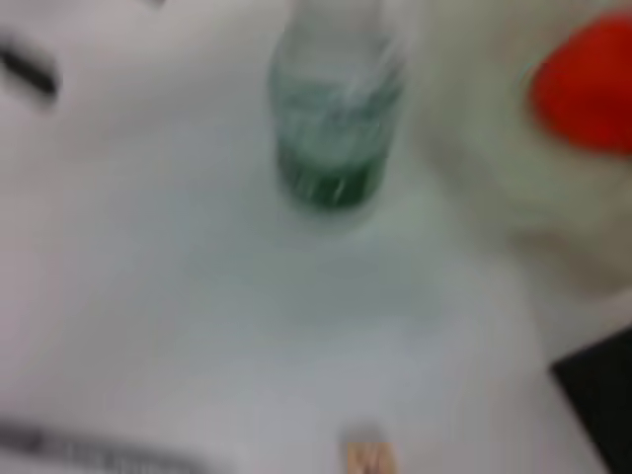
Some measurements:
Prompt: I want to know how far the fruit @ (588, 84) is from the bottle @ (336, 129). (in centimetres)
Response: The distance of the fruit @ (588, 84) from the bottle @ (336, 129) is about 17.1 cm.

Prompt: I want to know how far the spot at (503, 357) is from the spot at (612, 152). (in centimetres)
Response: The distance of the spot at (503, 357) from the spot at (612, 152) is about 14.3 cm.

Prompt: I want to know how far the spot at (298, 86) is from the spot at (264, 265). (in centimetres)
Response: The distance of the spot at (298, 86) from the spot at (264, 265) is about 13.4 cm.

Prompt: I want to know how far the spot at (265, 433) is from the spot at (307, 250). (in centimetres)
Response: The distance of the spot at (265, 433) from the spot at (307, 250) is about 10.5 cm.

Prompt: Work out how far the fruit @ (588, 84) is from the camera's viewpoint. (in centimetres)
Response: The fruit @ (588, 84) is at a depth of 33.8 cm.

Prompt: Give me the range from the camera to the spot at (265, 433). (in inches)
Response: Looking through the camera, the spot at (265, 433) is about 12.2 in away.

